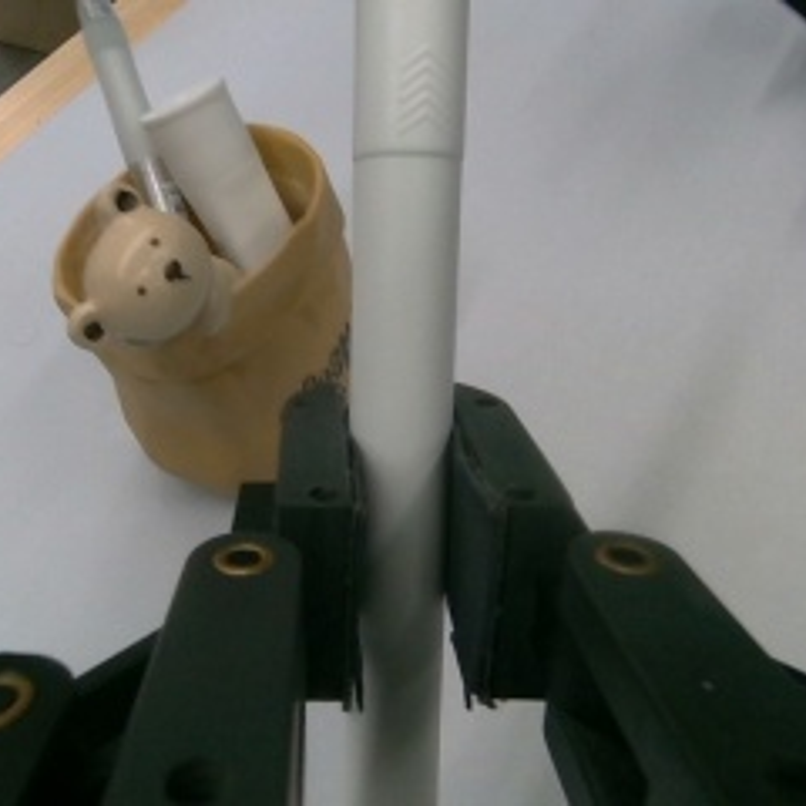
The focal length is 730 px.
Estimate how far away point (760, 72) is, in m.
0.28
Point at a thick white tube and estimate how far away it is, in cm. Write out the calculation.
Location: (230, 172)
Edges: (187, 199), (262, 161)
Span in the image = sqrt((262 - 187)^2 + (199 - 161)^2) = 84 px
Physical span ≈ 2.2 cm
Depth = focal length * physical span / span in the image = 730 * 2.2 / 84 = 19.1 cm
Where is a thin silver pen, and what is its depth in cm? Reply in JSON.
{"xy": [122, 88], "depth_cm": 19.4}
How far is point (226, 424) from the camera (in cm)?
19.5
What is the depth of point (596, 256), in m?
0.25
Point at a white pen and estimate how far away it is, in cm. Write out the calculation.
Location: (401, 337)
Edges: (351, 400), (451, 404)
Span in the image = sqrt((451 - 351)^2 + (404 - 400)^2) = 100 px
Physical span ≈ 1.3 cm
Depth = focal length * physical span / span in the image = 730 * 1.3 / 100 = 9.5 cm
